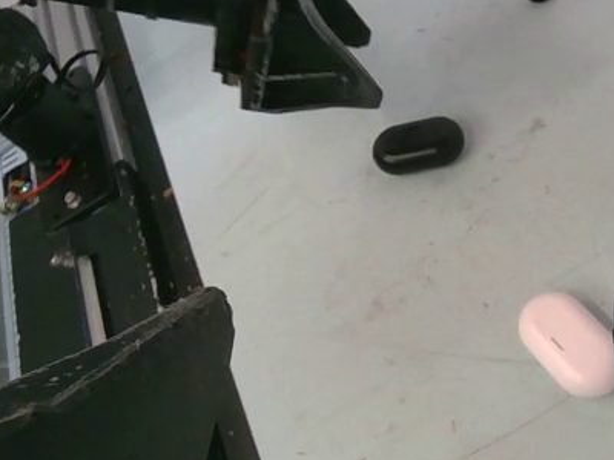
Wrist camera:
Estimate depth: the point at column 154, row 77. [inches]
26.5
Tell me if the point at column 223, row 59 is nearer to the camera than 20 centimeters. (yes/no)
No.
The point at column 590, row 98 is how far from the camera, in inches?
17.3
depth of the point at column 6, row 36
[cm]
55.8
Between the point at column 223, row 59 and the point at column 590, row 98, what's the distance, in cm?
25.1
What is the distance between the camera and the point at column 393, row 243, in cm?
45.1
